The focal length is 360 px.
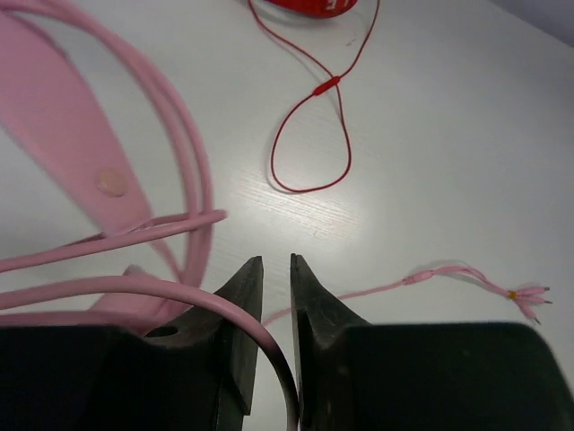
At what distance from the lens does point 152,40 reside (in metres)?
0.41

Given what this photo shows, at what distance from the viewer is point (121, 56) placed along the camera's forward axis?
0.40 meters

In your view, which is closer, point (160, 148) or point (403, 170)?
point (160, 148)

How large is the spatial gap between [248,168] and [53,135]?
0.986ft

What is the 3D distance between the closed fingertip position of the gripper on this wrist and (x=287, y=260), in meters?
0.26

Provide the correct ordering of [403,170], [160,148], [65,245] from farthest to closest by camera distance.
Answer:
[403,170] → [160,148] → [65,245]

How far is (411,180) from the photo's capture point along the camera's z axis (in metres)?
0.47

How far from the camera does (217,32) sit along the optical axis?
17.00 inches

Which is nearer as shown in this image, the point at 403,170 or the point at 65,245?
the point at 65,245

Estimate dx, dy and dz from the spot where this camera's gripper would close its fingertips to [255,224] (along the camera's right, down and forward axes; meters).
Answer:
(-0.033, -0.013, 0.257)

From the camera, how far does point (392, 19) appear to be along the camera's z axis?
50.4cm

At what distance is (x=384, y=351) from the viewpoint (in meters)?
0.03

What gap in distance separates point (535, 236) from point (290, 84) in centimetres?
41.0

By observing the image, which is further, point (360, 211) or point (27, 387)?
point (360, 211)

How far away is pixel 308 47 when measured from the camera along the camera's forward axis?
1.514 ft

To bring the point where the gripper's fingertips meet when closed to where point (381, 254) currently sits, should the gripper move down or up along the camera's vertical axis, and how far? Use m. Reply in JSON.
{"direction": "down", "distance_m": 0.026}

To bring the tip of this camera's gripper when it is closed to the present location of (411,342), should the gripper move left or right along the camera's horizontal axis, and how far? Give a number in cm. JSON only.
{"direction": "right", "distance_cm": 1.6}

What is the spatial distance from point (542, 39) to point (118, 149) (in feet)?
2.31

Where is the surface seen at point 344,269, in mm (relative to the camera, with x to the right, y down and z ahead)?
(67, 62, 425)

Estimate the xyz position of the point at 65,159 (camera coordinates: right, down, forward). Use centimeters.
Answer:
(-7.5, -2.0, 11.8)

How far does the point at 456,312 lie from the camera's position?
17.86 inches

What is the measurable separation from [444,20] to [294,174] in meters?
0.35

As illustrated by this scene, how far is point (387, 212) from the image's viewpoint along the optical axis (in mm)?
452

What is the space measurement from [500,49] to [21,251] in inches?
27.38

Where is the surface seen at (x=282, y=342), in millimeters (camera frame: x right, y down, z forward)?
(-8, 138, 392)

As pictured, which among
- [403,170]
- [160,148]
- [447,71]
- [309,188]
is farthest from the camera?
[447,71]

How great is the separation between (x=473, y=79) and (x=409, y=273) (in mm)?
314
